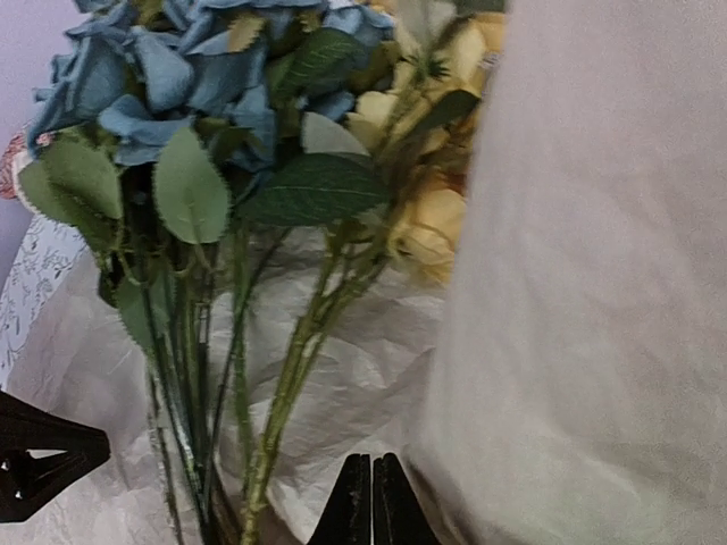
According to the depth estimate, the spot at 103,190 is 134 millimetres from the camera.
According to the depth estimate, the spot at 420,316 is 171 millimetres from the camera.
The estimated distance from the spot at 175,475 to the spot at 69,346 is 163 millimetres.
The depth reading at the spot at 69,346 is 248 millimetres.
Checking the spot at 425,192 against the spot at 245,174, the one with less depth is the spot at 425,192.
